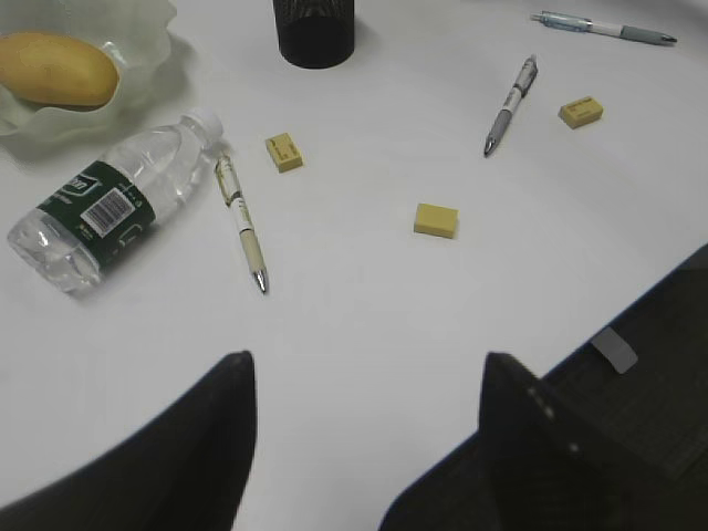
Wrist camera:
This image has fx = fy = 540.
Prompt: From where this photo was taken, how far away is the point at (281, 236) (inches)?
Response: roughly 16.5 inches

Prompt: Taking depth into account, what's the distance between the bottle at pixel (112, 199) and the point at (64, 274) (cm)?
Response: roughly 5.9 centimeters

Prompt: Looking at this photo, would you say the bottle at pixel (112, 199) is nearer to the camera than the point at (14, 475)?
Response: no

